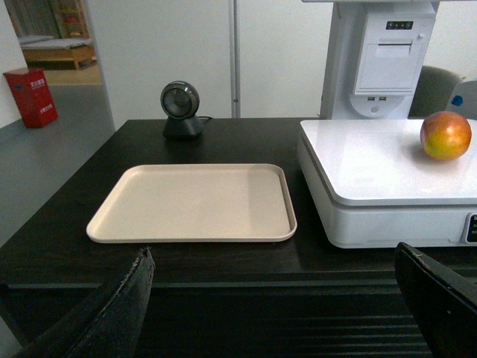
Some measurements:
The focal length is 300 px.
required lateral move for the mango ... Right
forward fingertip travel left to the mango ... 30.5 cm
